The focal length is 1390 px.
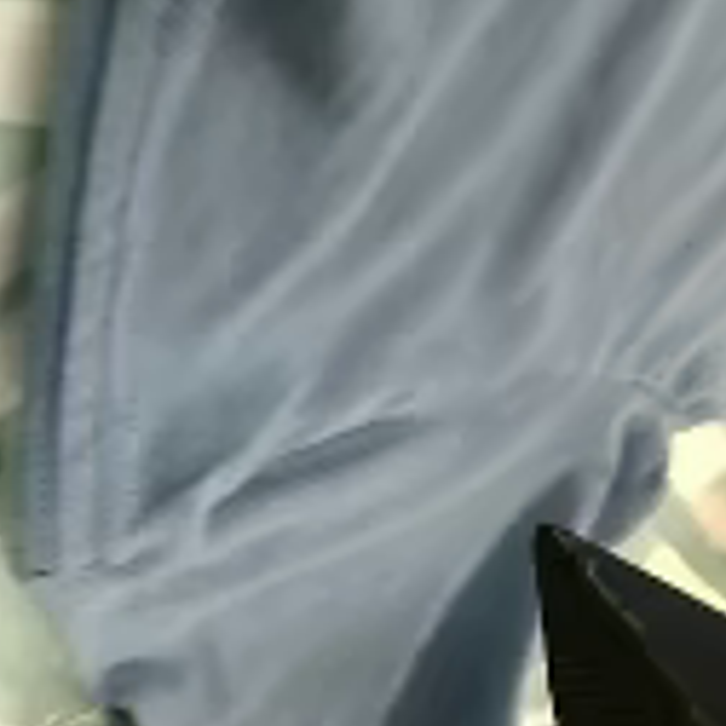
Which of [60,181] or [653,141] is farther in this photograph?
[653,141]

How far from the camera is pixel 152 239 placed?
6.93 inches

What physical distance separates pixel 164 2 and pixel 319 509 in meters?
0.129

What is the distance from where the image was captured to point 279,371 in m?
0.217

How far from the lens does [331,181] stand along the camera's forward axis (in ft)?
0.650

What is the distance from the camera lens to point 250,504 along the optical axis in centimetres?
24.1

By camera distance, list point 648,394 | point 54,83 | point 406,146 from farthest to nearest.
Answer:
point 648,394 > point 406,146 > point 54,83

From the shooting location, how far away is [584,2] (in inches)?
8.75

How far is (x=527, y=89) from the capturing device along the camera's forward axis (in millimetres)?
225

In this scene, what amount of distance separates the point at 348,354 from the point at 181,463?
3.6cm

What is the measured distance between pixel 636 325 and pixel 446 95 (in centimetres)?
13.3

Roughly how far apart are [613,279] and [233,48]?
0.152m

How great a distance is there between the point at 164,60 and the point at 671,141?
0.486 ft

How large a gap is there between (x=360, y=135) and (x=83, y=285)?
0.162 ft

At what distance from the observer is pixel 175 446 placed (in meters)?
0.208

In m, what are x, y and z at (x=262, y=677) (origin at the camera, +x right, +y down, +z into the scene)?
(-0.021, 0.066, 0.289)

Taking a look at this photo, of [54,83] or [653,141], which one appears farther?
[653,141]

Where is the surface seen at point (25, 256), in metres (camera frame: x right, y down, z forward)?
(-0.039, -0.012, 0.159)

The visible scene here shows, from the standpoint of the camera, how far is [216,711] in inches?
11.06

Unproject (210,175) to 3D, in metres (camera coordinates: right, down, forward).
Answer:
(-0.020, -0.024, 0.177)

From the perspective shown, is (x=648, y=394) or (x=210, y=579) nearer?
(x=210, y=579)

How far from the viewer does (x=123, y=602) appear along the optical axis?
0.224 meters

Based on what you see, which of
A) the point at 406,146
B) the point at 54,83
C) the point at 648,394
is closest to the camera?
the point at 54,83
